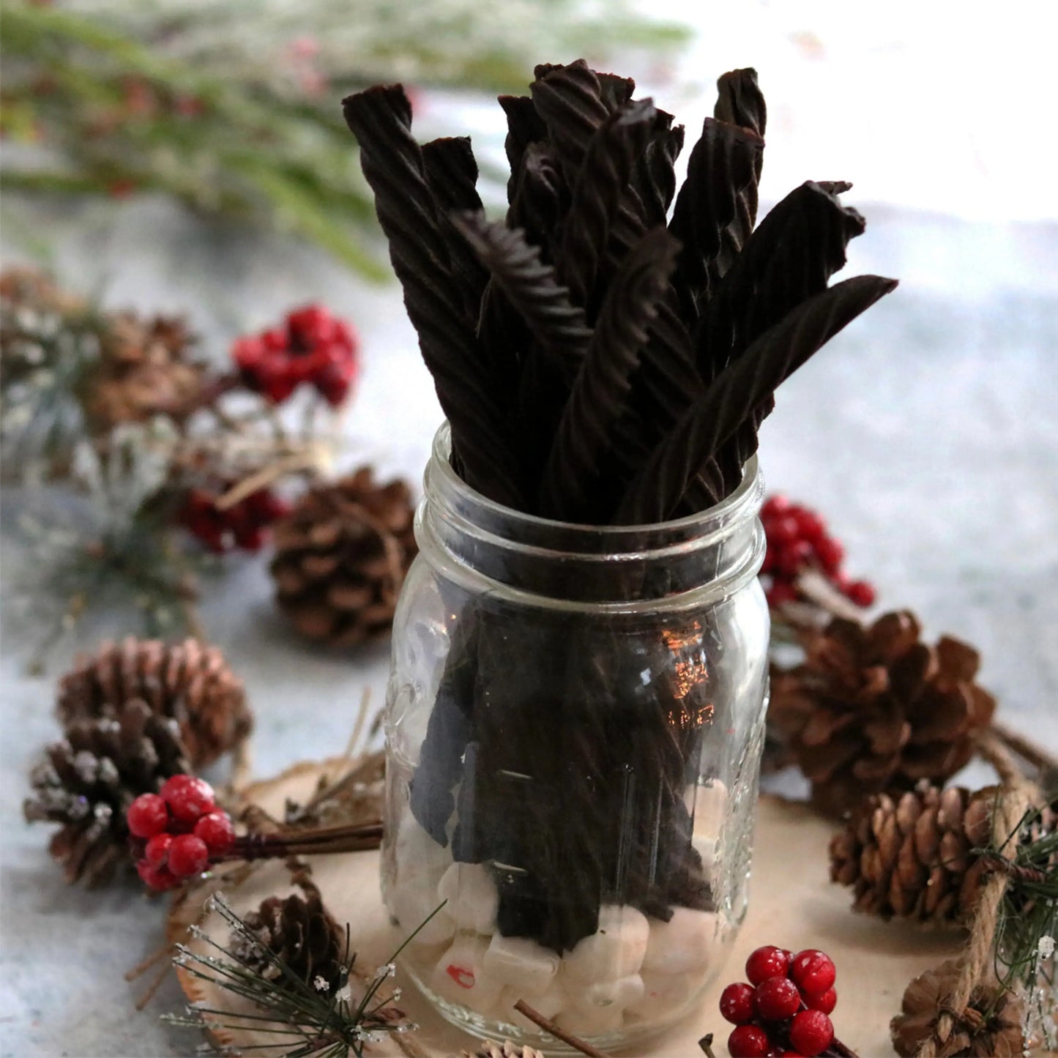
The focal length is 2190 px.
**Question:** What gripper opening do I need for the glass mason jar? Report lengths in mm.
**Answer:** 81

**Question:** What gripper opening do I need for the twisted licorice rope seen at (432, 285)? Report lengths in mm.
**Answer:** 10

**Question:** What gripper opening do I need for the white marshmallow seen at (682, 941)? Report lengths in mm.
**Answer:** 20

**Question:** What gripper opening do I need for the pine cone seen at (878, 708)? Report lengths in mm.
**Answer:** 45

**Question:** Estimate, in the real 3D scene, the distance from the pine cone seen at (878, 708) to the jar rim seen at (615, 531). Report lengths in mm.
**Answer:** 159

